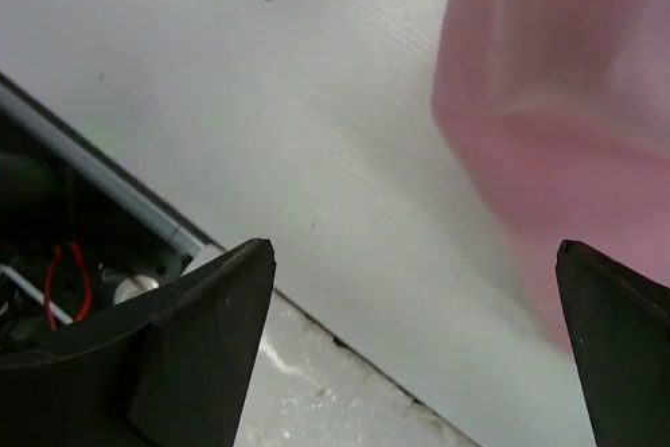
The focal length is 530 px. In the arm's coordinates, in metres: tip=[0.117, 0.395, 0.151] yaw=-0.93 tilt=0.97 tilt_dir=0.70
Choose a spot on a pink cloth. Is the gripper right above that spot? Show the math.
Pink cloth: pixel (634, 102)
Spot straight below the gripper: (439, 245)
Error right in the picture ~ 0.108 m
Error up in the picture ~ 0.076 m
Picture right, in the arm's axes = (cos(yaw), sin(yaw)) = (cos(-0.93), sin(-0.93)) = (0.598, -0.802)
Picture up, in the arm's axes = (-sin(yaw), cos(yaw)) = (0.802, 0.598)
Move = error right * picture right + error up * picture up = 0.108 * (0.598, -0.802) + 0.076 * (0.802, 0.598) = (0.126, -0.041) m
Goal = tip + move = (0.117, 0.395) + (0.126, -0.041) = (0.243, 0.354) m
Length of the move = sqrt(0.126**2 + (-0.041)**2) = 0.133 m
Lined up (within 0.02 m)? 0.133 >= 0.02, so no
